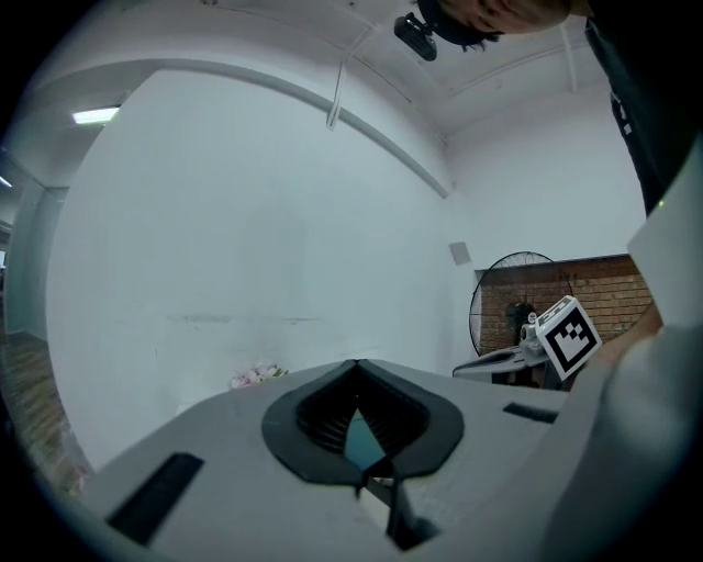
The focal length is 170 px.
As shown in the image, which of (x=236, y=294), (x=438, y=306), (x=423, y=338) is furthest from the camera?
(x=438, y=306)

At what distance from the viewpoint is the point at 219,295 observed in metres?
0.42

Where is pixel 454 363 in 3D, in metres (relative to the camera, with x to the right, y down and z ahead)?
(0.932, 0.765, 1.286)

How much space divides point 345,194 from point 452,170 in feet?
5.00

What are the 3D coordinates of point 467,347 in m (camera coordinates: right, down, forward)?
(1.014, 0.591, 1.234)

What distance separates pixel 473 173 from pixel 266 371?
2.12m

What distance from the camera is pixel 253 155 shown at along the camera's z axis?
0.47 metres

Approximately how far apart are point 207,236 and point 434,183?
60.94 inches

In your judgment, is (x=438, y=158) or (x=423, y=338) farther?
(x=438, y=158)

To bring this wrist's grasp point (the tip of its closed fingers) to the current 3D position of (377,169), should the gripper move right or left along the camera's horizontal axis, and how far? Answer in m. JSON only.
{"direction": "right", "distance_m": 0.136}

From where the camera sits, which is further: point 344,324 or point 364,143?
point 364,143

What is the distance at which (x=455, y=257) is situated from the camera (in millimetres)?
1356

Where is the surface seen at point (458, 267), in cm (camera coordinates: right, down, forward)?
(97.2, -12.1, 136.5)

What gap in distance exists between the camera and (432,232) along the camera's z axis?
114.9 centimetres

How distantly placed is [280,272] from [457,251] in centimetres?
141.6

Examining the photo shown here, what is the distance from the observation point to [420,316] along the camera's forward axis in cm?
99.6

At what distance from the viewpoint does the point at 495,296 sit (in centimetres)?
124.0

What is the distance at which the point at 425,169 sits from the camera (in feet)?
3.54

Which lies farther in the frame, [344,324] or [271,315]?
[344,324]

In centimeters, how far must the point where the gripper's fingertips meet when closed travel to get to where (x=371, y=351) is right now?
70.8

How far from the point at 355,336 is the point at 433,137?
2.02m

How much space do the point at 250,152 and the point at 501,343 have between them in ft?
7.03

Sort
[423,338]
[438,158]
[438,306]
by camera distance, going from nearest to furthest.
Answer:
[423,338]
[438,306]
[438,158]

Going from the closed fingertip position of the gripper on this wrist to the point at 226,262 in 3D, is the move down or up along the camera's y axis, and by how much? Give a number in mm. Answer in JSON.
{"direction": "up", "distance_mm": 107}

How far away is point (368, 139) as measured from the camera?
0.82 meters

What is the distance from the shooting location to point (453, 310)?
1.31 metres

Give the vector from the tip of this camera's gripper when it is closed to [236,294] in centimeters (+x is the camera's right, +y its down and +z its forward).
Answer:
(-36.2, -1.0, 33.9)
